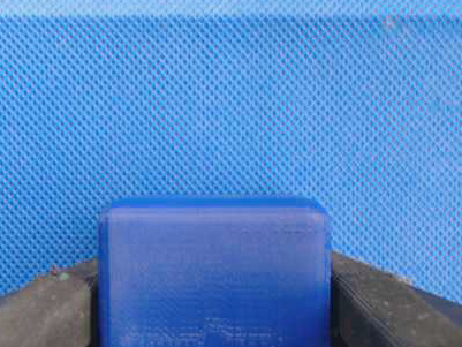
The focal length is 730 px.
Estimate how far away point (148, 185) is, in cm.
16.5
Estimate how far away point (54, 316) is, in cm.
11.8
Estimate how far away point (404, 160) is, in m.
0.165
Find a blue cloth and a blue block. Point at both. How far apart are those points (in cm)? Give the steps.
Blue cloth: at (415, 99), depth: about 16.3 cm
Blue block: at (216, 284), depth: about 12.9 cm
Offset in the image plane: about 5.9 cm
Depth offset = 16.3 - 12.9 = 3.4 cm
Distance = sqrt(offset in the image plane^2 + depth offset^2) = sqrt(5.9^2 + 3.4^2) = 6.8 cm
